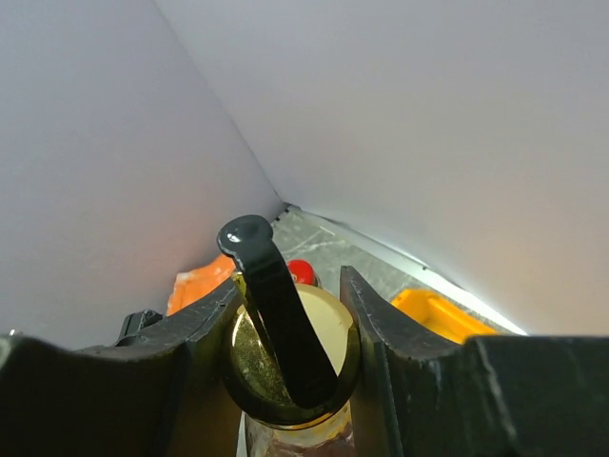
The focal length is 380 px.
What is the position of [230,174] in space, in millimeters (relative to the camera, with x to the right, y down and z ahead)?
(-171, -109, 788)

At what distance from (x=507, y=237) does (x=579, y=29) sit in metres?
0.230

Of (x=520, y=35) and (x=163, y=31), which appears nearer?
(x=520, y=35)

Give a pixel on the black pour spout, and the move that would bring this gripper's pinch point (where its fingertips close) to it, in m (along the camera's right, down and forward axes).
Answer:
(276, 294), offset (-0.002, -0.004, -0.068)

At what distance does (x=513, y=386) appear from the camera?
31mm

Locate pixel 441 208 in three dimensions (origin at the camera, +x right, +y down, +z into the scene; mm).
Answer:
(160, -23, 464)

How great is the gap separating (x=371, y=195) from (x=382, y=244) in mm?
130

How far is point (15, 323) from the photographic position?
0.634 m

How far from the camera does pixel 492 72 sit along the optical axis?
0.933ft

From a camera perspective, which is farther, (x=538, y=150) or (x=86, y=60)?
(x=86, y=60)

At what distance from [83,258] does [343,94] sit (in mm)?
544

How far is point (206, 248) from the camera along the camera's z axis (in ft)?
2.666

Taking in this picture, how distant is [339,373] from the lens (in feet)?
0.293

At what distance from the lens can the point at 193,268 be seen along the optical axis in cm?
80.9

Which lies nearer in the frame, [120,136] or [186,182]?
[120,136]

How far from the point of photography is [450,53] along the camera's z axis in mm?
299

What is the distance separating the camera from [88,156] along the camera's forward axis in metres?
0.616

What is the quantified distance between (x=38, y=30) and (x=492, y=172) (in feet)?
2.059
